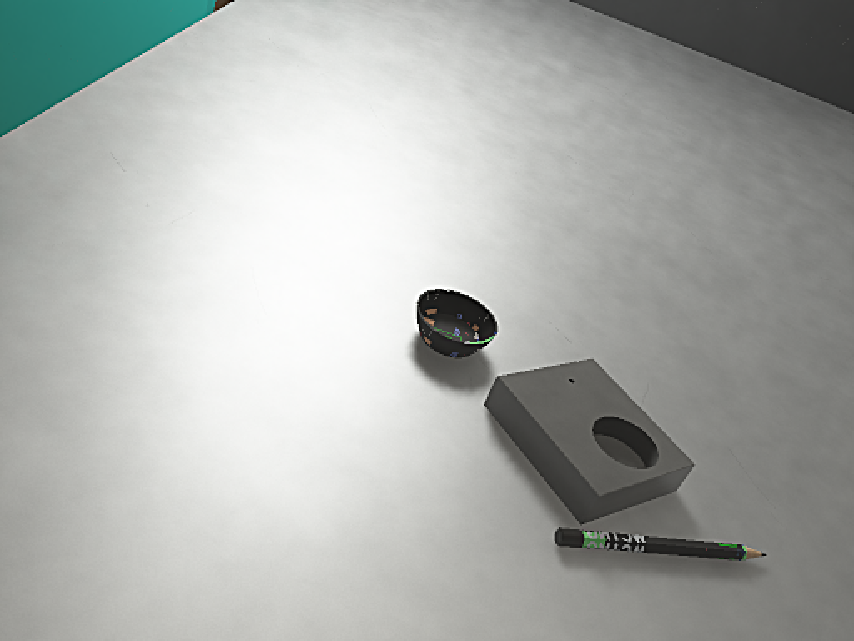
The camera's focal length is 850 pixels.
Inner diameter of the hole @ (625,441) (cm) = 4.4
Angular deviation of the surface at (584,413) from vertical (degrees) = 90
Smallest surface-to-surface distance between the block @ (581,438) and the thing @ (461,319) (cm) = 3.5
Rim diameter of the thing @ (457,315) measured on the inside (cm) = 5.6
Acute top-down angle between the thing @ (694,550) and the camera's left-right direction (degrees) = 9
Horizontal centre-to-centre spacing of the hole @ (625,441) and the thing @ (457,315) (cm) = 14.2
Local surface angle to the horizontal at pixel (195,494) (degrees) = 0
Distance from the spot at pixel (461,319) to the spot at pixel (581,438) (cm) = 14.0
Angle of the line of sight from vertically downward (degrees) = 56
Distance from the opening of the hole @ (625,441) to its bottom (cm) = 1.7
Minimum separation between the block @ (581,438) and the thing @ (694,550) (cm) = 0.9
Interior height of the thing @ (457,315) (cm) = 1.6
